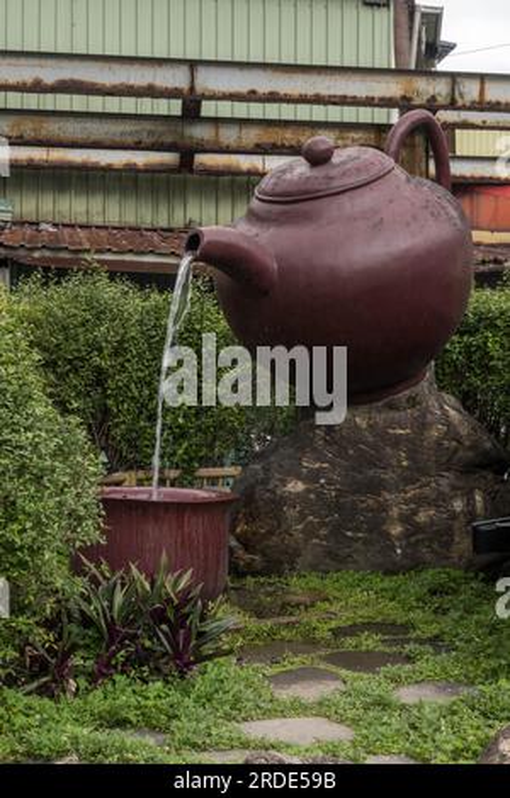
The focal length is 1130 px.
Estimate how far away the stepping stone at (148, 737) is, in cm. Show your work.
Edges: (126, 730), (165, 742)
Actual size ≈ 14.3 cm
Size in the image = √((165 − 126)² + (742 − 730)²) = 41 px
Depth = focal length × actual size / size in the image = 1130 × 14.3 / 41 = 394.1 cm
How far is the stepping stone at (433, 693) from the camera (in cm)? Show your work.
Edges: (393, 693), (473, 690)
Actual size ≈ 32.8 cm
Size in the image = √((473 − 393)² + (693 − 690)²) = 80 px
Depth = focal length × actual size / size in the image = 1130 × 32.8 / 80 = 463.3 cm
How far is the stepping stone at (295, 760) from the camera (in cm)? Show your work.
Edges: (242, 760), (351, 760)
Actual size ≈ 32.1 cm
Size in the image = 351 − 242 = 109 px
Depth = focal length × actual size / size in the image = 1130 × 32.1 / 109 = 332.8 cm
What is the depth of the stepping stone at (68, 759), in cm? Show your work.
Edges: (52, 762), (81, 761)
Actual size ≈ 9.0 cm
Size in the image = √((81 − 52)² + (762 − 761)²) = 29 px
Depth = focal length × actual size / size in the image = 1130 × 9.0 / 29 = 350.7 cm
